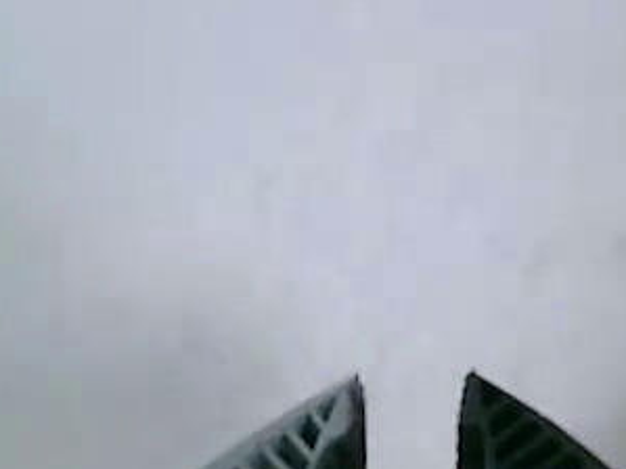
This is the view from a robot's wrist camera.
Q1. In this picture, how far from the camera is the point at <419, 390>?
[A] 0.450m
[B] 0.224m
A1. [B]

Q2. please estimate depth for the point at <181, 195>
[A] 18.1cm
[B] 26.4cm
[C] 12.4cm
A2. [B]

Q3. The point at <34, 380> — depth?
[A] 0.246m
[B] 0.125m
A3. [A]

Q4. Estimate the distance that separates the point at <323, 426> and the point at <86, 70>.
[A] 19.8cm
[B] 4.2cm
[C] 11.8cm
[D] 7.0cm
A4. [A]

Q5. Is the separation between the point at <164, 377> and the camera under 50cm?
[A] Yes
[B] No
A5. [A]

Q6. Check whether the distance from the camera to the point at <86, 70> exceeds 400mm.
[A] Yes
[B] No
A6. [B]

